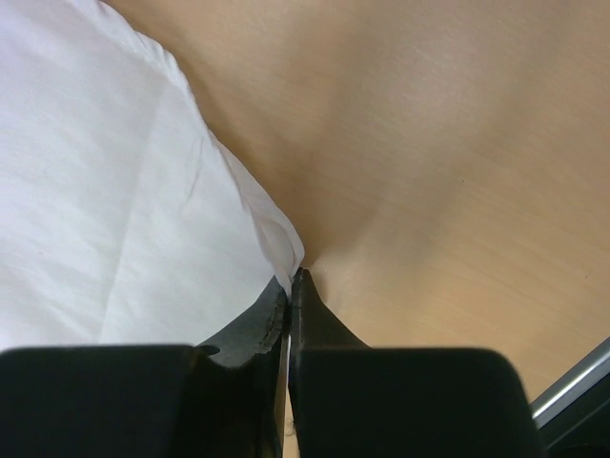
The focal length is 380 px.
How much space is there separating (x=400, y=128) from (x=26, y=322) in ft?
0.60

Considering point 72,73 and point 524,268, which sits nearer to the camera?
point 72,73

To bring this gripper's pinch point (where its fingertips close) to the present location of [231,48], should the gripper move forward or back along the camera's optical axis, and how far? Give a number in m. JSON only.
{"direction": "back", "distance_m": 0.026}

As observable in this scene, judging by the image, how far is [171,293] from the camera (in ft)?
0.53

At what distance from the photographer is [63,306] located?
0.543 ft

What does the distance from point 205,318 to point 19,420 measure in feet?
0.46

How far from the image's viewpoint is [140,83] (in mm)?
128

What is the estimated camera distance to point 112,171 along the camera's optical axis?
14.0 centimetres

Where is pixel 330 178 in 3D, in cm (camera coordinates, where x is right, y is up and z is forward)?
(0.9, 2.0, 14.2)

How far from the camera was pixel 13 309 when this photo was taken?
16.7 cm

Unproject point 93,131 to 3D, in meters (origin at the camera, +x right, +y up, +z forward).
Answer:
(-0.076, 0.036, 0.133)

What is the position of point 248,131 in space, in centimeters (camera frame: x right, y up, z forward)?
(-2.1, 3.6, 13.5)

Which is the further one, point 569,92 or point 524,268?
point 524,268

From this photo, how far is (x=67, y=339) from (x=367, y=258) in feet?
0.46

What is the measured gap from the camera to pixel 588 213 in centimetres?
14.6

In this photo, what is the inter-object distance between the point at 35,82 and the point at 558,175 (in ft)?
0.62

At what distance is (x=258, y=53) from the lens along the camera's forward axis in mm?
124

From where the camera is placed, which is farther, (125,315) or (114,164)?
(125,315)

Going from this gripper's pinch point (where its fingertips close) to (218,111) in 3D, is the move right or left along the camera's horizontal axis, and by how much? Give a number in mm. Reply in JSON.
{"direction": "left", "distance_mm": 26}

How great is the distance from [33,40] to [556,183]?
0.19 m

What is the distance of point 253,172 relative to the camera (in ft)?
0.47

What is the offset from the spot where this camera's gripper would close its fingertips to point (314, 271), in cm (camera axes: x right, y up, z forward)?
(0.8, 0.2, 1.1)

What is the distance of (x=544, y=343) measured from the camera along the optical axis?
0.18 metres

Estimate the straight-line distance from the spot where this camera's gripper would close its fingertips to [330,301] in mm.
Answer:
27

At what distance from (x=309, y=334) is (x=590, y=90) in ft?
0.42
